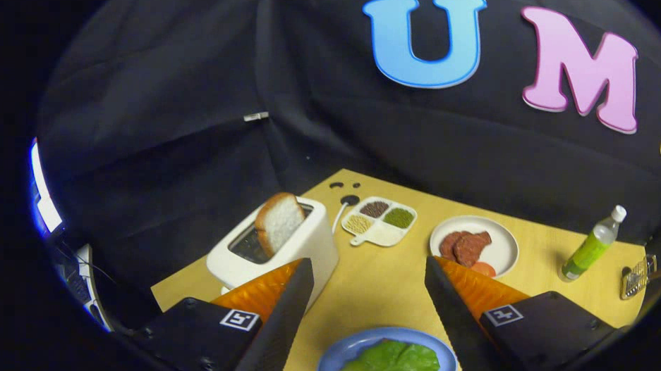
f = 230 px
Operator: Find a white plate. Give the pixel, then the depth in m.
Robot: x=502, y=251, 0.376 m
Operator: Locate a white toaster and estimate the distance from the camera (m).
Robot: x=315, y=249, 0.358 m
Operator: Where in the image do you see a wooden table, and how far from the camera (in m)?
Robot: x=377, y=291, 0.379 m
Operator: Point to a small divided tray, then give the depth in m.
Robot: x=384, y=236, 0.494 m
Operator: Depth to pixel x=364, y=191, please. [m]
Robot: Approx. 0.699 m
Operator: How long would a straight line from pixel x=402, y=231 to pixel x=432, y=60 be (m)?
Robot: Approx. 0.493 m
